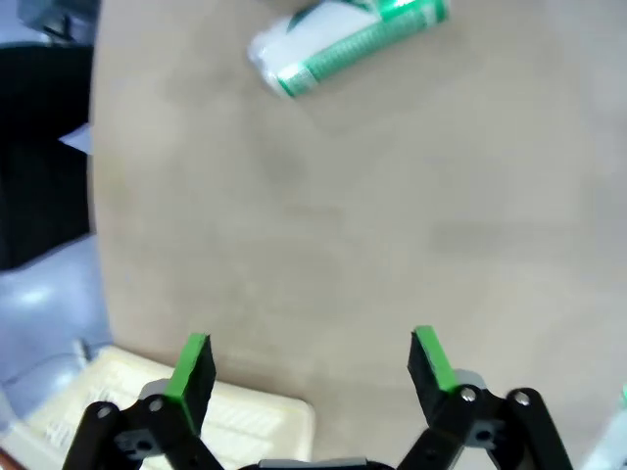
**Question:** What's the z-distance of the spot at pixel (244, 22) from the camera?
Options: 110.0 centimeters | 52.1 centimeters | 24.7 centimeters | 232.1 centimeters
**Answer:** 24.7 centimeters

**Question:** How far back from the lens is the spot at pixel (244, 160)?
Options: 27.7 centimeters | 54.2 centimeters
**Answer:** 27.7 centimeters

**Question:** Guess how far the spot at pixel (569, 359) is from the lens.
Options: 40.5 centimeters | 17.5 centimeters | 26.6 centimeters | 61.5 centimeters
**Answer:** 26.6 centimeters

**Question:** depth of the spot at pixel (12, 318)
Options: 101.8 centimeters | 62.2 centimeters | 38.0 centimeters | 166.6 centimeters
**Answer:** 166.6 centimeters

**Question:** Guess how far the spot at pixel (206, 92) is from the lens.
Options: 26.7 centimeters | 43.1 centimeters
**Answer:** 26.7 centimeters

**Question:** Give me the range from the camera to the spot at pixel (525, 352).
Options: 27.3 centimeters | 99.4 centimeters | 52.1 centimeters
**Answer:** 27.3 centimeters

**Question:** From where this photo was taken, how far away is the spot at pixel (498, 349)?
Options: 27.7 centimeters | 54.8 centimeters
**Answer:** 27.7 centimeters

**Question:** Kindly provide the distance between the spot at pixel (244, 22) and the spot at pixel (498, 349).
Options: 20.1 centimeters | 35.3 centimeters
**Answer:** 35.3 centimeters

